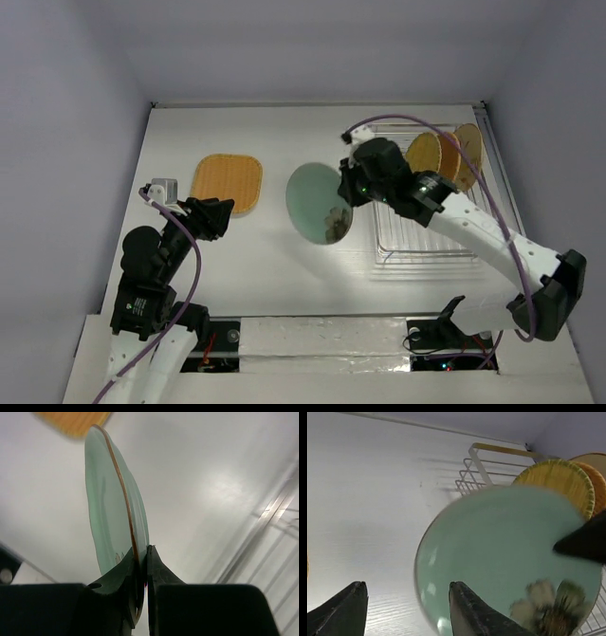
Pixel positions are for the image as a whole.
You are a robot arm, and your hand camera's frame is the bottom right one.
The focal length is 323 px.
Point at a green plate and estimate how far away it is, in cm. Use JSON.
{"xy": [500, 555], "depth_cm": 34.9}
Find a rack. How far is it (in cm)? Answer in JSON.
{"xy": [471, 478], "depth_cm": 74.3}
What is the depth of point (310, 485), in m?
0.52
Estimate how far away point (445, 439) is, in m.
0.80
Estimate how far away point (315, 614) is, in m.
0.10
